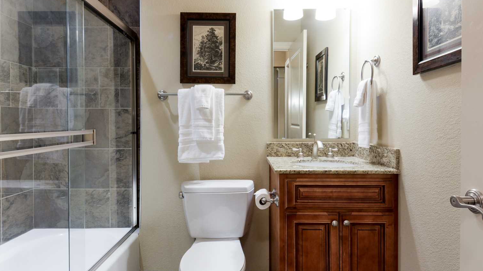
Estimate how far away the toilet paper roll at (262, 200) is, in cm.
165.5
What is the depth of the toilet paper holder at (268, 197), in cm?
165.5
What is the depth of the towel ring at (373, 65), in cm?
172.9
